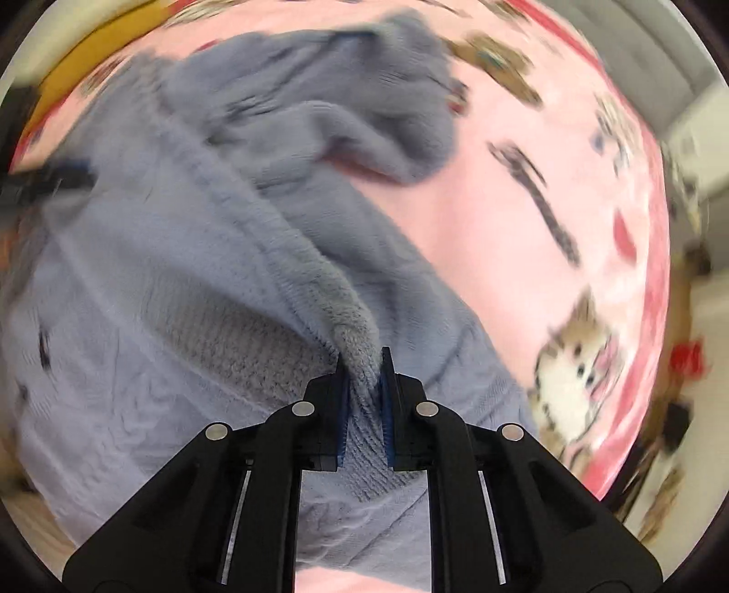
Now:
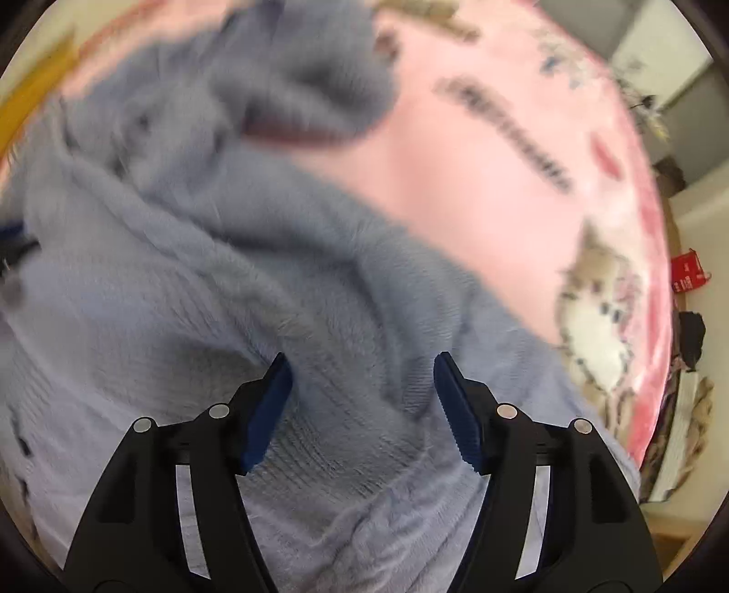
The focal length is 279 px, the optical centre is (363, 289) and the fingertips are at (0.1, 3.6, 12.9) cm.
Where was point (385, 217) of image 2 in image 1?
[422, 256]
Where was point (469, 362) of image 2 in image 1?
[452, 378]
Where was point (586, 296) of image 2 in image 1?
[566, 356]
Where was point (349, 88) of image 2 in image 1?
[417, 138]
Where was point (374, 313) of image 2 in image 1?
[394, 326]
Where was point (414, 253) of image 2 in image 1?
[436, 289]
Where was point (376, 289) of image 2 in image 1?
[401, 308]
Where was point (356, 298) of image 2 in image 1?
[384, 311]
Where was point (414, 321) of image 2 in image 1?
[422, 339]
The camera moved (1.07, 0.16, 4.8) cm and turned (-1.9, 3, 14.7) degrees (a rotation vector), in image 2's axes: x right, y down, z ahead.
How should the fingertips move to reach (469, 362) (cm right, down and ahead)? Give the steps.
Match in image 1: (452, 378)
Lens distortion: too large to triangulate
Depth by eye ≈ 13.5 cm
Right of the camera ≈ 5.5 cm
Down from the camera ≈ 3.8 cm
From the fingertips = (right, down, depth) − fingertips = (5.5, 3.8, 13.5) − (0.1, 3.6, 12.9) = (5.4, 0.2, 0.6) cm
If I closed now, would that point be between the fingertips? no
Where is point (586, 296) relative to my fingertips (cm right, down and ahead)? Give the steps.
Match in image 1: (566, 356)
Lens distortion: large, but it has little effect on this depth
Corrected for the turn = (566, 356) rotated by (1.9, -3, -14.7) degrees = (552, 295)
Disparity in x = 552 − 586 = -34 px
Pixels from centre = 552 − 363 = 189 px
Depth = (focal length × move right − pixels from centre × move ahead) / disparity = (279 × 1.07 − 189 × 4.8) / (-34) = (298.53 − 907.2) / (-34) = -608.67 / (-34) = 17.9 cm
Right of the camera ≈ 18.7 cm
Down from the camera ≈ 0.6 cm
From the fingertips = (right, down, depth) − fingertips = (18.7, 0.6, 17.9) − (0.1, 3.6, 12.9) = (18.6, -3.0, 5.0) cm
If I closed now, would that point be between the fingertips? no
